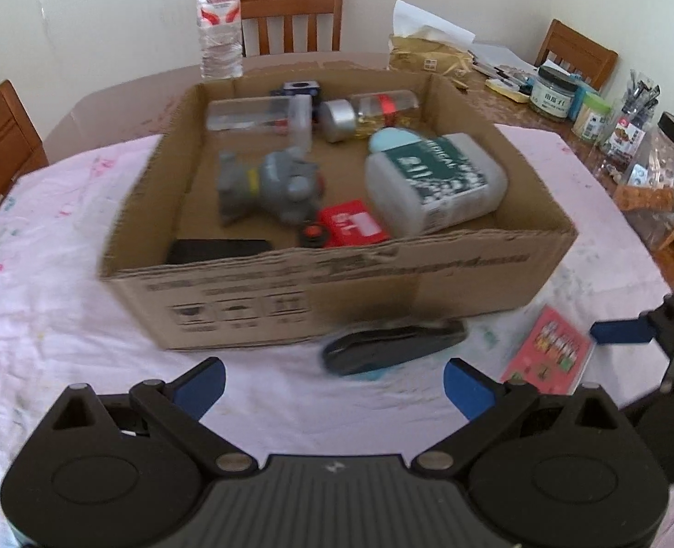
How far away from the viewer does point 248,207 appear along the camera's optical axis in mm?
222

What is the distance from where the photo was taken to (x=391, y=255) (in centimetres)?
14.7

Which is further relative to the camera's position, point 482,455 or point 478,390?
point 478,390

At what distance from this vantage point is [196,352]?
191 mm

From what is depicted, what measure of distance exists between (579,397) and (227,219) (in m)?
0.222

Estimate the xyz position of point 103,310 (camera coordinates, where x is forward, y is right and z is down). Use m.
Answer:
(0.202, -0.167, 0.025)

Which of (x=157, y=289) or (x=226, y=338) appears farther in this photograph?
(x=226, y=338)

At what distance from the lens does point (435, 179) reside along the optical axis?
0.207 metres

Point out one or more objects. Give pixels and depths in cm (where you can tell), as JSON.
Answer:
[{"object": "red box", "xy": [353, 223], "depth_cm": 20.2}, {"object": "water bottle", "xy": [218, 26]}, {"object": "open cardboard box", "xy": [255, 302], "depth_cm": 15.9}, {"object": "clear plastic case", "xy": [258, 116]}, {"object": "silver cap", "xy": [339, 120], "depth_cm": 28.0}, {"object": "green label", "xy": [435, 180], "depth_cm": 20.6}]

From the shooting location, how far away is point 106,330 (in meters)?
0.193

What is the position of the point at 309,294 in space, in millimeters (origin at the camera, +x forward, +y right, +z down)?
(161, -13, 10)

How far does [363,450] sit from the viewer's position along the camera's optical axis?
0.164m

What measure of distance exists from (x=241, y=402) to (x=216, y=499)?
0.138 m

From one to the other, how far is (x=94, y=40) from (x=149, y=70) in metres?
0.280

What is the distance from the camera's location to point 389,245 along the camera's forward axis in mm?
143

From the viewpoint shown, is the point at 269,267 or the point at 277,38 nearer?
the point at 269,267

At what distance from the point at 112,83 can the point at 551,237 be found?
146.4cm

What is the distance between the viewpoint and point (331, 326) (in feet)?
0.619
